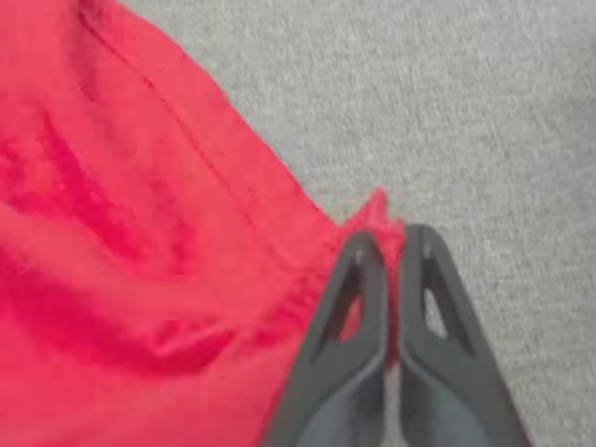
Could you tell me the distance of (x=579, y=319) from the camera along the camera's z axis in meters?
0.167

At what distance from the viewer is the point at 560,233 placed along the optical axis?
0.593 feet

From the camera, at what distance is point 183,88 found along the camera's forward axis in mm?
223

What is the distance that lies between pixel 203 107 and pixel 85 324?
0.251 ft

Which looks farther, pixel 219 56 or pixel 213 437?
pixel 219 56

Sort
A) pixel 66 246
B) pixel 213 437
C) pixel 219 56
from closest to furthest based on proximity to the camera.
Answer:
pixel 213 437 < pixel 66 246 < pixel 219 56

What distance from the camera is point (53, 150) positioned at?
8.16 inches

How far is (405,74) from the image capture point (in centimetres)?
22.0

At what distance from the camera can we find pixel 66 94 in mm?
213

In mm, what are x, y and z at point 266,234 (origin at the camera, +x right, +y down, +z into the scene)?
(-8, 3, 185)

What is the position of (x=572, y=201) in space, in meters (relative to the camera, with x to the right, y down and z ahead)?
(0.074, -0.006, 0.186)

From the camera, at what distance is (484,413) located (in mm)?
70

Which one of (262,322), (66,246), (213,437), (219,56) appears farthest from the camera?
(219,56)

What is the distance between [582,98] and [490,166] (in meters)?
0.039

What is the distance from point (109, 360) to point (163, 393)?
28mm

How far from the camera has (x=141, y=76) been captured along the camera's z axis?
227mm

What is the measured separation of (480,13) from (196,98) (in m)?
0.099

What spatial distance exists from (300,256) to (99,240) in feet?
0.180

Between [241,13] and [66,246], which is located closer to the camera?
[66,246]

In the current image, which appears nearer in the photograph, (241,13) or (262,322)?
(262,322)

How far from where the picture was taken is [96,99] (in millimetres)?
224

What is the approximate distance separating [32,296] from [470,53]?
0.146m

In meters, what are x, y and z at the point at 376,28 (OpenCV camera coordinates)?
(0.026, -0.066, 0.235)
